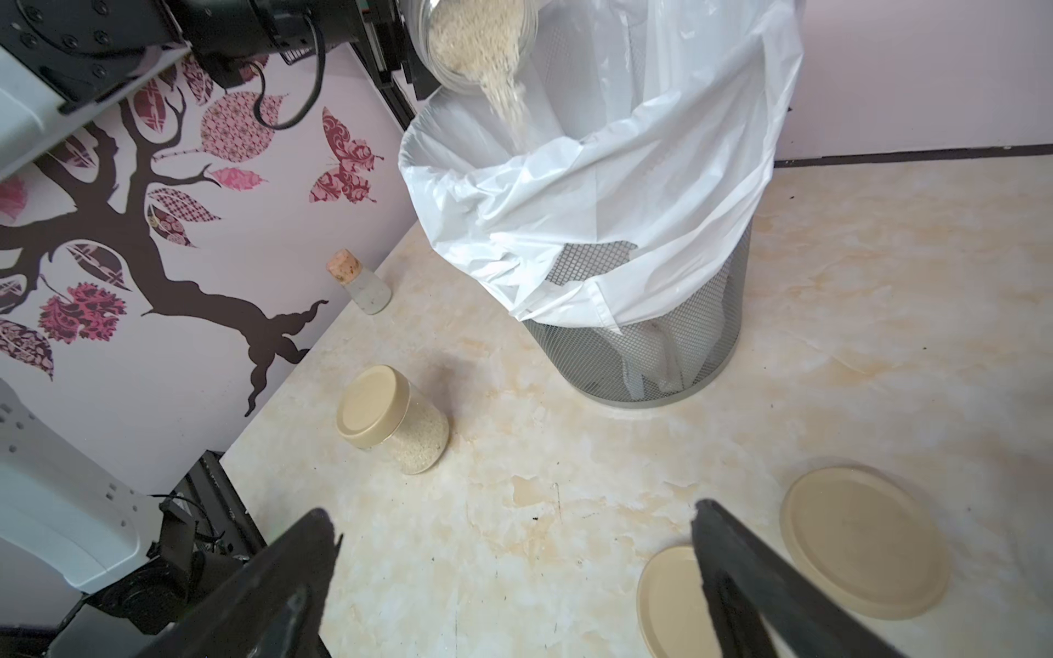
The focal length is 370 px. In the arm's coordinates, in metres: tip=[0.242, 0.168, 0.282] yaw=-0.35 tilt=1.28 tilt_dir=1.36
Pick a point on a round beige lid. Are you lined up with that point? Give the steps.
Round beige lid: at (861, 535)
Spot straight below the gripper: (667, 652)
Offset right in the picture ≈ 0.143 m
Offset up in the picture ≈ 0.051 m
Picture right, in the arm's axes = (cos(yaw), sin(yaw)) = (cos(-0.35), sin(-0.35)) = (0.939, -0.343)
Picture up, in the arm's axes = (-sin(yaw), cos(yaw)) = (0.343, 0.939)
Move = offset right × picture right + offset up × picture up = 0.143 × (0.939, -0.343) + 0.051 × (0.343, 0.939) = (0.152, -0.001) m
Goal = tip + move = (0.242, 0.168) + (0.152, -0.001) = (0.394, 0.167) m
Length of the move = √(0.152² + (-0.001)²) = 0.152 m
Lined up (within 0.02 m)? 0.152 ≥ 0.02, so no
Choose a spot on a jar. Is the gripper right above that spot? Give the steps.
Jar: at (389, 419)
Spot straight below the gripper: (667, 652)
Offset right in the picture ≈ -0.214 m
Offset up in the picture ≈ 0.166 m
Picture right, in the arm's axes = (cos(yaw), sin(yaw)) = (cos(-0.35), sin(-0.35)) = (0.939, -0.343)
Picture up, in the arm's axes = (-sin(yaw), cos(yaw)) = (0.343, 0.939)
Move = offset right × picture right + offset up × picture up = -0.214 × (0.939, -0.343) + 0.166 × (0.343, 0.939) = (-0.144, 0.229) m
Goal = tip + move = (0.242, 0.168) + (-0.144, 0.229) = (0.098, 0.397) m
Length of the move = √((-0.144)² + 0.229²) = 0.271 m
Lined up (within 0.02 m)? 0.271 ≥ 0.02, so no
